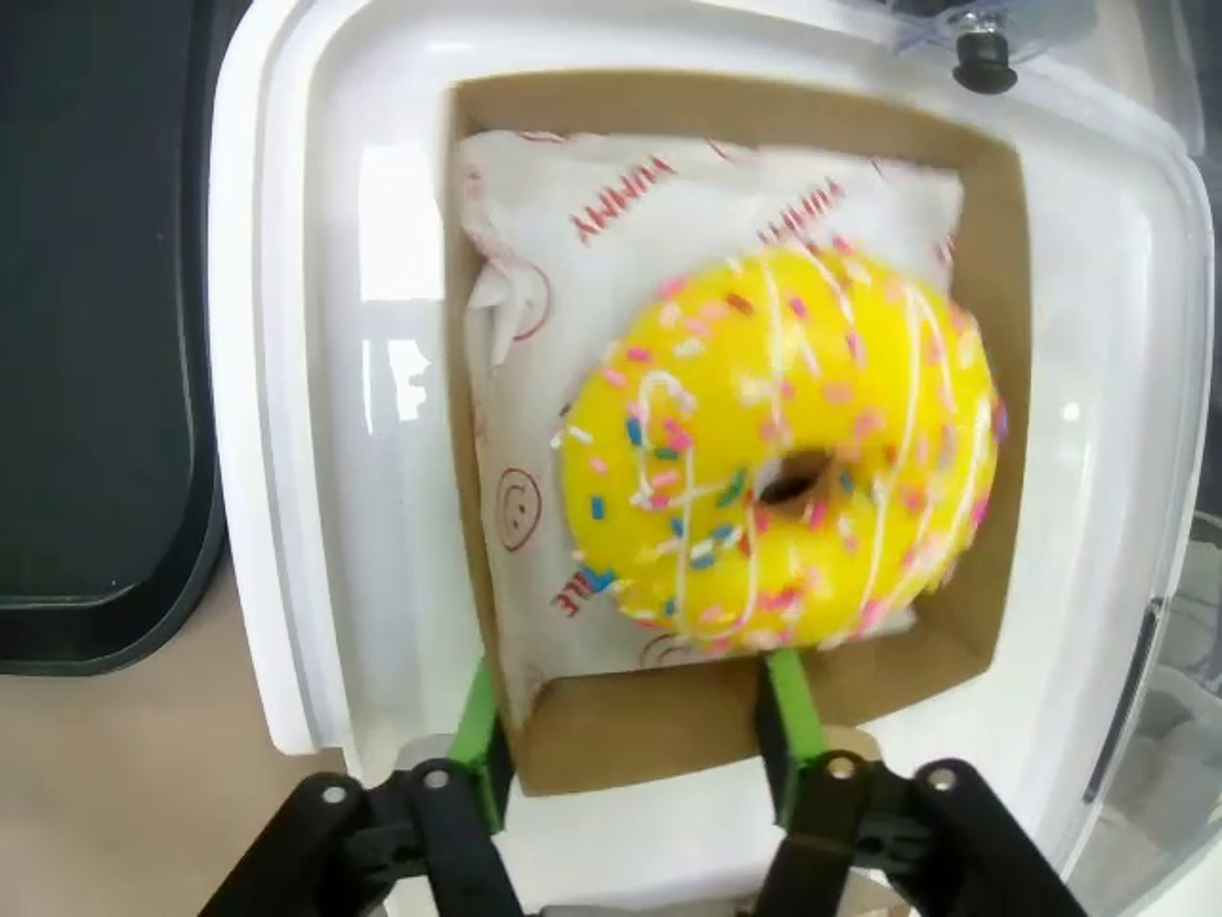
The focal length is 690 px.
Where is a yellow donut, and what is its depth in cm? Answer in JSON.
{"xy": [812, 358], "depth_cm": 11.8}
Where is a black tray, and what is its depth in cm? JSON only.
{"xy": [111, 520], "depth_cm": 13.6}
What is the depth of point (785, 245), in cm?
14.4
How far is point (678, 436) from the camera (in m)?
0.119
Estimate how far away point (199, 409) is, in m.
0.136
